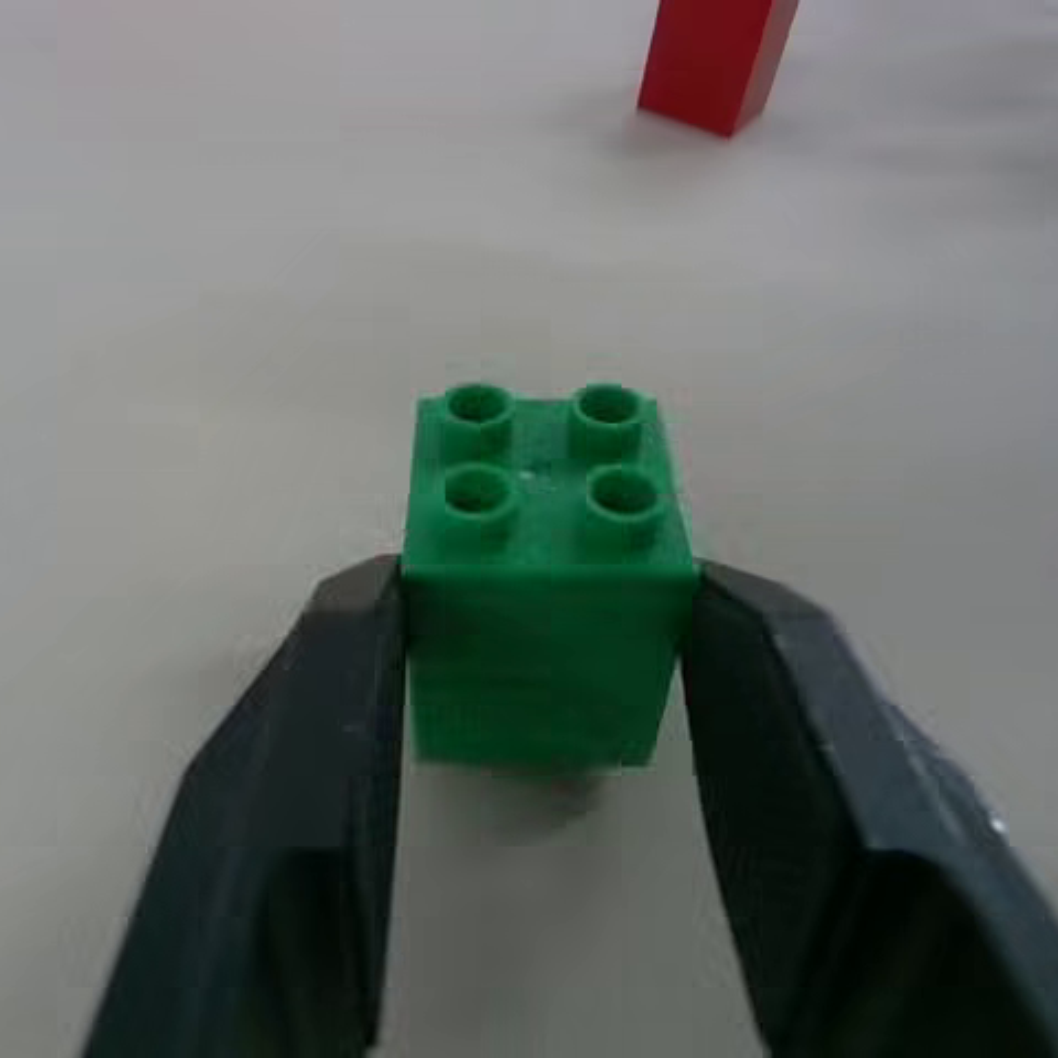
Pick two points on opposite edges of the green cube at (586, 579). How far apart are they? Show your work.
Actual size ≈ 3.0 cm
Edge pixels: (404, 579), (695, 579)
Apparent size = 695 - 404 = 291 px
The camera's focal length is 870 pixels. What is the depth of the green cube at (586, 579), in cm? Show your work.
Depth = focal length * actual size / apparent size = 870 * 3.0 / 291 = 9.0 cm
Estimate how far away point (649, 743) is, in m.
0.110
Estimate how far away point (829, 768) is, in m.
0.061
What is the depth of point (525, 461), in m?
0.104
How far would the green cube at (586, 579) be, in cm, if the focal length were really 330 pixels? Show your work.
Depth = focal length * actual size / apparent size = 330 * 3.0 / 291 = 3.4 cm
